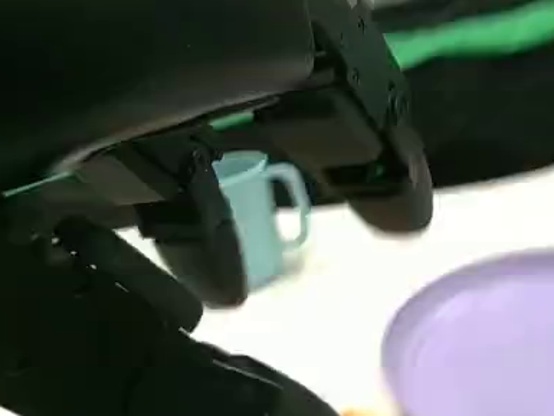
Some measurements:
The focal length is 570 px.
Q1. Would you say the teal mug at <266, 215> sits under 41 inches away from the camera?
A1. yes

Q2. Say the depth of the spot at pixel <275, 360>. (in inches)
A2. 14.7 inches

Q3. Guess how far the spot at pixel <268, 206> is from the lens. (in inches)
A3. 17.8 inches

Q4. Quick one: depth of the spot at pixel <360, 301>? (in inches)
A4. 16.4 inches

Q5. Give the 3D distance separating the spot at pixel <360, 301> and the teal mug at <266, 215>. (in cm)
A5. 10.1 centimeters

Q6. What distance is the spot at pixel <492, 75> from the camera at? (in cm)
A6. 79.3 centimeters

